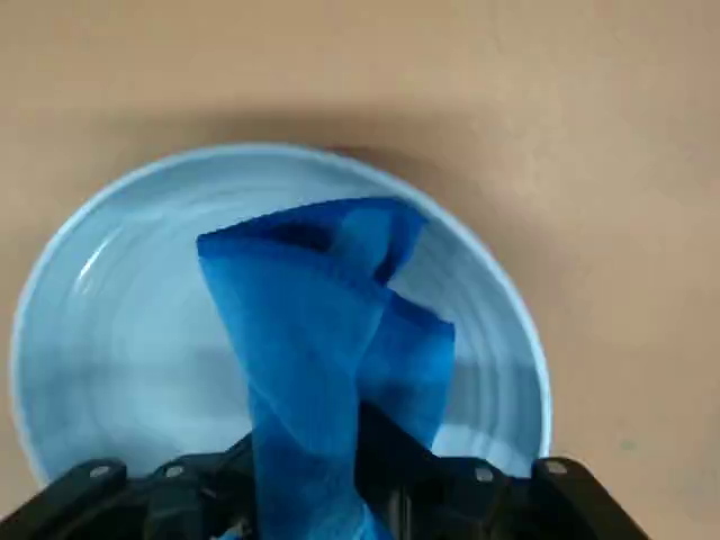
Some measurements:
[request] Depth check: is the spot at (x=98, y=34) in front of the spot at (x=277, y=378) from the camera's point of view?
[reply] no
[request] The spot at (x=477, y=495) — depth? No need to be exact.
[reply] about 9 centimetres
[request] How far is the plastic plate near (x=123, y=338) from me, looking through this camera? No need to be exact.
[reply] about 18 centimetres
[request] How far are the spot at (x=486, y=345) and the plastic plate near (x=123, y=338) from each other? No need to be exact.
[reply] about 14 centimetres
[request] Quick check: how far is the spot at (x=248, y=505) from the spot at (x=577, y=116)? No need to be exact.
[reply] about 15 centimetres
